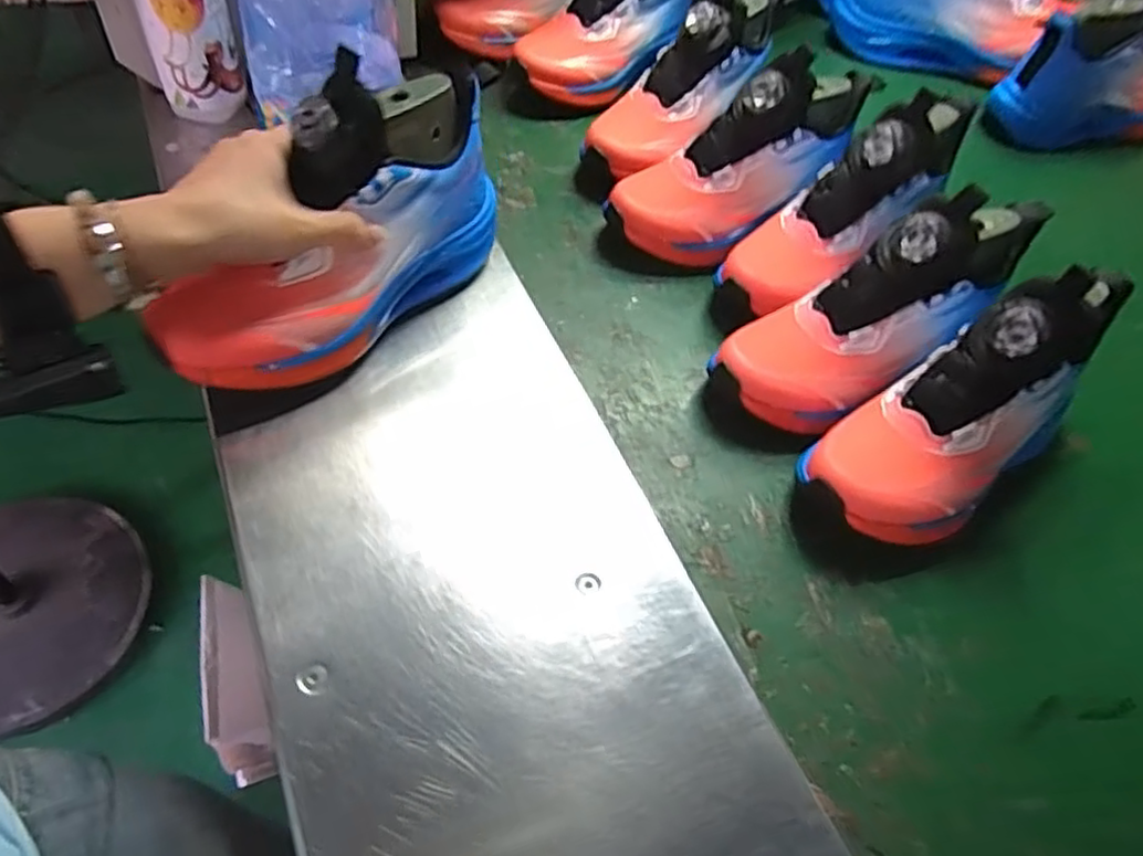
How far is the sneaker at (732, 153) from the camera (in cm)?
57.5
